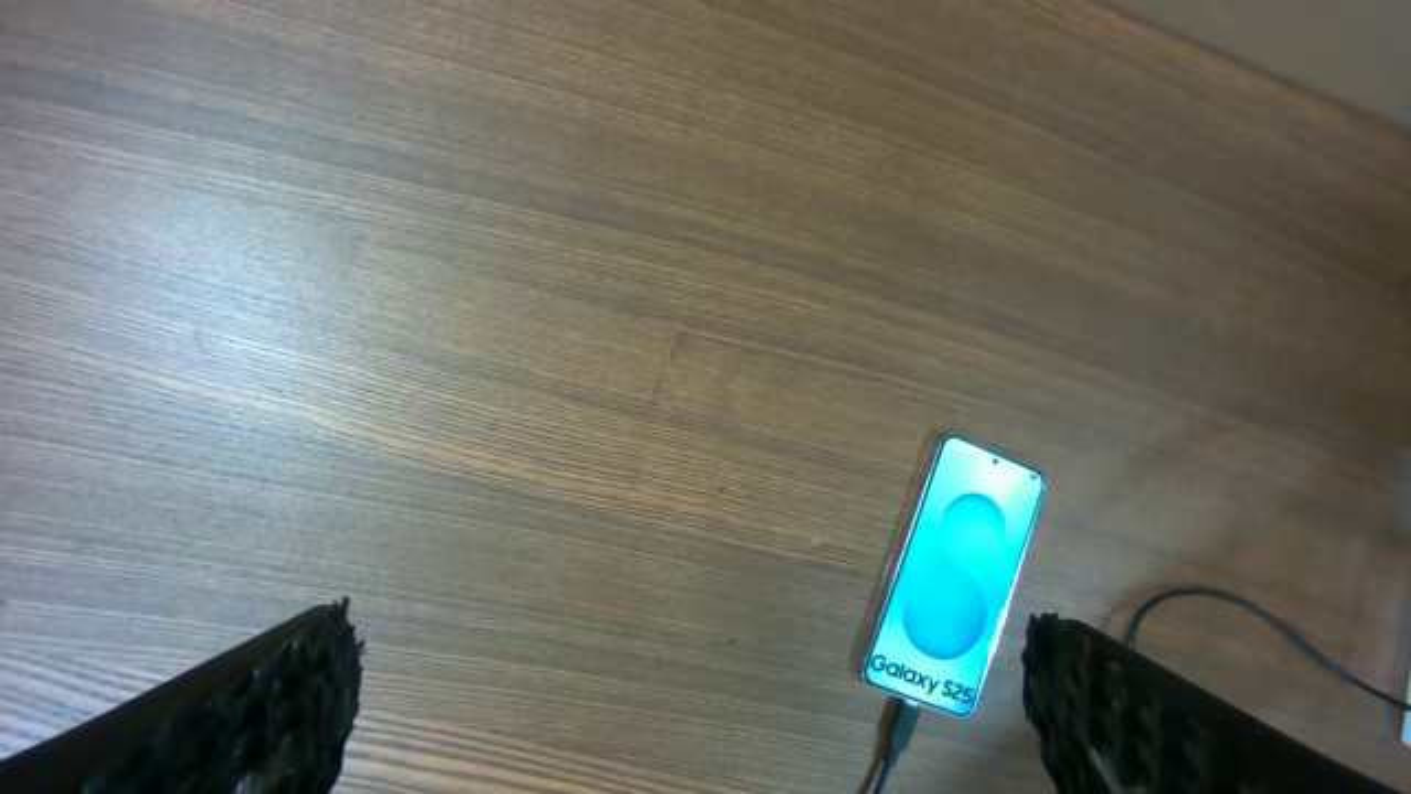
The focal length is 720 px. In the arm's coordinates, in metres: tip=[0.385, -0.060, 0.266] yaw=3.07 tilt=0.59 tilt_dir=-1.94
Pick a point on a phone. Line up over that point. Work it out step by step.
Phone: pixel (929, 658)
Going straight down, the gripper lands at: (597, 519)
Error right in the picture ~ 0.183 m
Error up in the picture ~ -0.076 m
Picture right, in the arm's axes = (cos(yaw), sin(yaw)) = (cos(3.07), sin(3.07)) = (-0.997, 0.072)
Picture up, in the arm's axes = (-sin(yaw), cos(yaw)) = (-0.072, -0.997)
Move = error right * picture right + error up * picture up = 0.183 * (-0.997, 0.072) + (-0.076) * (-0.072, -0.997) = (-0.177, 0.089) m
New position = tip + move = (0.385, -0.060) + (-0.177, 0.089) = (0.208, 0.029) m
Length of the move = sqrt((-0.177)**2 + 0.089**2) = 0.198 m
Lined up to begin with (within 0.02 m)? 0.198 >= 0.02, so no
